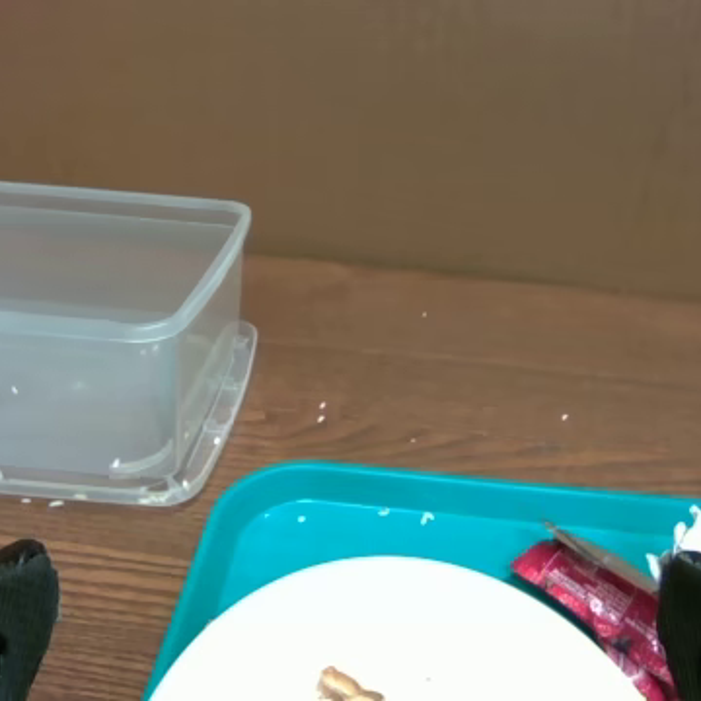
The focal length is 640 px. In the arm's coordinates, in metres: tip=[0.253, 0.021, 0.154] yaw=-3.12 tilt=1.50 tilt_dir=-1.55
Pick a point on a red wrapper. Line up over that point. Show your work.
Red wrapper: pixel (612, 604)
Spot straight below the gripper: below the image
Offset right in the image ≈ 0.121 m
Offset up in the image ≈ 0.114 m
Image right, in the arm's axes = (cos(yaw), sin(yaw)) = (cos(-3.12), sin(-3.12)) = (-1.000, -0.022)
Image up, in the arm's axes = (-sin(yaw), cos(yaw)) = (0.022, -1.000)
Move = offset right × image right + offset up × image up = 0.121 × (-1.000, -0.022) + 0.114 × (0.022, -1.000) = (-0.118, -0.117) m
Goal = tip + move = (0.253, 0.021) + (-0.118, -0.117) = (0.135, -0.096) m
Length of the move = √((-0.118)² + (-0.117)²) = 0.166 m
Already lined up (within 0.02 m)? 0.166 ≥ 0.02, so no
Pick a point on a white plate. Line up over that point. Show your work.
White plate: pixel (417, 624)
Spot straight below the gripper: below the image
Offset right in the image ≈ 0.037 m
Offset up in the image ≈ 0.104 m
Image right, in the arm's axes = (cos(yaw), sin(yaw)) = (cos(-3.12), sin(-3.12)) = (-1.000, -0.022)
Image up, in the arm's axes = (-sin(yaw), cos(yaw)) = (0.022, -1.000)
Move = offset right × image right + offset up × image up = 0.037 × (-1.000, -0.022) + 0.104 × (0.022, -1.000) = (-0.035, -0.105) m
Goal = tip + move = (0.253, 0.021) + (-0.035, -0.105) = (0.218, -0.084) m
Length of the move = √((-0.035)² + (-0.105)²) = 0.111 m
Already lined up (within 0.02 m)? 0.111 ≥ 0.02, so no
